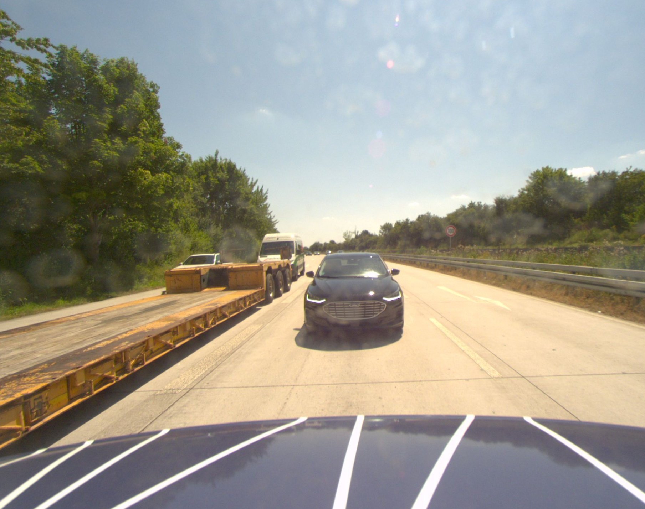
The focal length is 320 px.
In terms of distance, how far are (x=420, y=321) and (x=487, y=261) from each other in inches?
421

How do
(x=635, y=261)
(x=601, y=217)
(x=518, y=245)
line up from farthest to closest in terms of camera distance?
(x=518, y=245)
(x=601, y=217)
(x=635, y=261)

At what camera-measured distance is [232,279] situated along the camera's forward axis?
932cm

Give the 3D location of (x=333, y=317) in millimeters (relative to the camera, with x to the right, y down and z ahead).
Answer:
(214, 1039, 5402)

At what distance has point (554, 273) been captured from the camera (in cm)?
884

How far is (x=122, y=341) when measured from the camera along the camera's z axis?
187 inches

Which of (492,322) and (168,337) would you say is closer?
(168,337)

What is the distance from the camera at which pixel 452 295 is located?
34.5ft

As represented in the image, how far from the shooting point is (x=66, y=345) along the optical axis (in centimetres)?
484

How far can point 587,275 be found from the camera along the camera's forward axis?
7484 mm

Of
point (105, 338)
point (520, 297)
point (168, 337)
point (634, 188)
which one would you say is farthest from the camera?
point (634, 188)

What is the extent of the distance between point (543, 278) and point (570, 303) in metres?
1.54

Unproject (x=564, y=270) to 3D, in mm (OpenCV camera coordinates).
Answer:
(6909, 447, 8468)

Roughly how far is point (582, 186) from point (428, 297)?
108 feet

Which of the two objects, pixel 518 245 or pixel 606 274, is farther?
pixel 518 245

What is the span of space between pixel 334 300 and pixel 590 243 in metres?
31.1

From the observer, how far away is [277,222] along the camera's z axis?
46774 millimetres

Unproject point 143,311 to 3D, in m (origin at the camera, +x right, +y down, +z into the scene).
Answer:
(-3.73, 1.21, 7.42)

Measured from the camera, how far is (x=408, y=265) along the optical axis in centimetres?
2753

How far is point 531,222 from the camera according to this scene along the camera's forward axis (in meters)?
39.7

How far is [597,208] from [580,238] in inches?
180

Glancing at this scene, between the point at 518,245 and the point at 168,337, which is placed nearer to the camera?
the point at 168,337

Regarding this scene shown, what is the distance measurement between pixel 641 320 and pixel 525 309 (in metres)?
2.26
